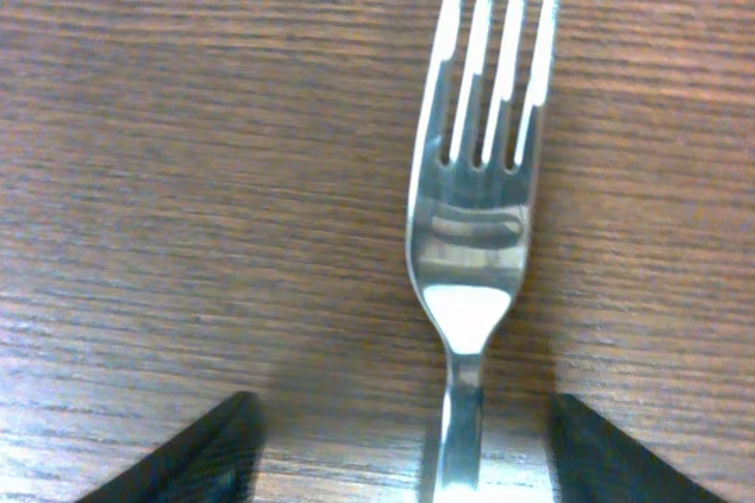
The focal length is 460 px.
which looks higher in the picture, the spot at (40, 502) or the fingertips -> the fingertips
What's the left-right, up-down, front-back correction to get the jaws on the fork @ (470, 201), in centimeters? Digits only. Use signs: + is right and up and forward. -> 1.5, 4.1, 1.9
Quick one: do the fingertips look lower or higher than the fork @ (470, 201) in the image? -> lower
